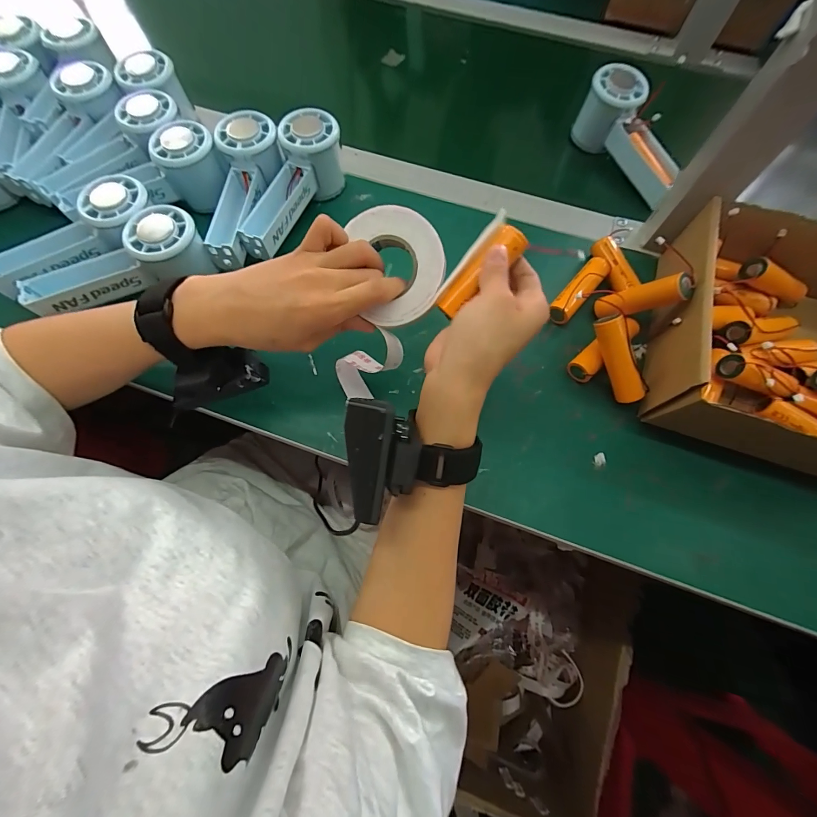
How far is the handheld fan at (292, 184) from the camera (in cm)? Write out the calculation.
Endpoints: (321, 109), (263, 260)
Real size ≈ 15.6 cm
Size in pixels = sqrt((321 - 263)^2 + (260 - 109)^2) = 162 px
Focal length ≈ 360 px
Depth = focal length * real size / size in pixels = 360 * 15.6 / 162 = 34.7 cm
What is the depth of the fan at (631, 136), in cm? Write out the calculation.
Endpoints: (587, 93), (679, 171)
Real size ≈ 13.4 cm
Size in pixels = sqrt((679 - 587)^2 + (171 - 93)^2) = 121 px
Depth = focal length * real size / size in pixels = 360 * 13.4 / 121 = 39.9 cm
